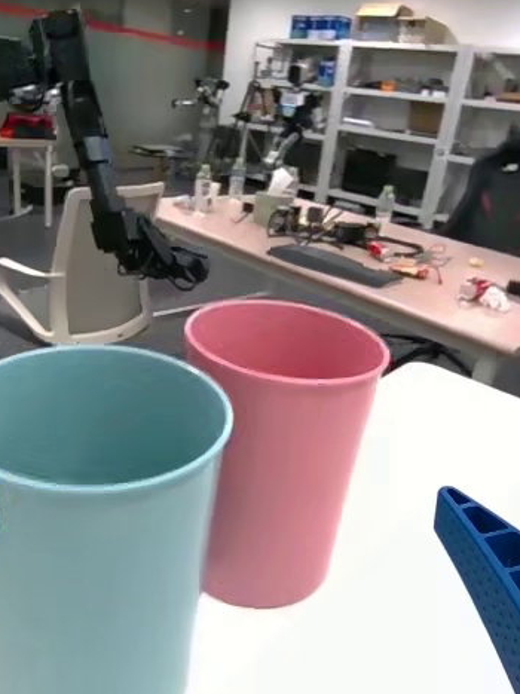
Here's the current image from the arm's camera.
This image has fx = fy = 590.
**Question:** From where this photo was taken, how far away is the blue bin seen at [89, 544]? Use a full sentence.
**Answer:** The distance from the camera to the blue bin seen at [89, 544] is 0.28 metres.

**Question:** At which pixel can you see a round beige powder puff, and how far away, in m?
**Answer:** I can't see the round beige powder puff here.

